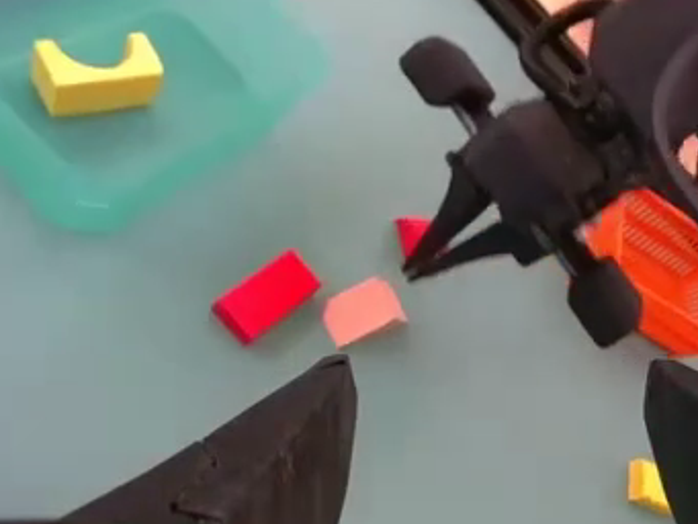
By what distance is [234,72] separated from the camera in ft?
1.57

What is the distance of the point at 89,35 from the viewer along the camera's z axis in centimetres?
44.0

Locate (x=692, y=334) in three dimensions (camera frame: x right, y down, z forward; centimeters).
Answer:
(29.1, 6.2, 52.6)

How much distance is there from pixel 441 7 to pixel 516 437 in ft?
1.32

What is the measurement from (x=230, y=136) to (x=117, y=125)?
65 mm

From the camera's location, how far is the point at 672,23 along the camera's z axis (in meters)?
0.23

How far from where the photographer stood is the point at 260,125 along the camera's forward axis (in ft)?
1.48

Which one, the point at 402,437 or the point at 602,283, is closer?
the point at 602,283

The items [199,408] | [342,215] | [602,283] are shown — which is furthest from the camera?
[342,215]

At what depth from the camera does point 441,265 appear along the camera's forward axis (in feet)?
1.24

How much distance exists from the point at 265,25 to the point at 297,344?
0.25 meters

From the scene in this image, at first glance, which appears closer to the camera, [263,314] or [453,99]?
[453,99]

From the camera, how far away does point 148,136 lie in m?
0.43

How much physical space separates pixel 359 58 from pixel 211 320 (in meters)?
0.26

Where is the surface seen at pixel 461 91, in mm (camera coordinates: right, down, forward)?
(58, -88, 337)

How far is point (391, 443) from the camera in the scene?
0.41m

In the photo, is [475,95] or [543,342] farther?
[543,342]

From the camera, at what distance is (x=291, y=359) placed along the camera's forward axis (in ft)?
1.32

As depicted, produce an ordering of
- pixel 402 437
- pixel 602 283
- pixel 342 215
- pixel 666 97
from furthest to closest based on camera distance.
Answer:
pixel 342 215
pixel 402 437
pixel 602 283
pixel 666 97

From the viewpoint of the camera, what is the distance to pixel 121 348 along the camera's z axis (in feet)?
1.20

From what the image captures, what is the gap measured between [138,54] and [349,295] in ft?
0.62

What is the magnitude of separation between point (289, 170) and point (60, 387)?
0.20 m

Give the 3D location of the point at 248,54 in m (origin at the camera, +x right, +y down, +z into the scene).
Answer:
(-0.070, -0.149, 0.493)
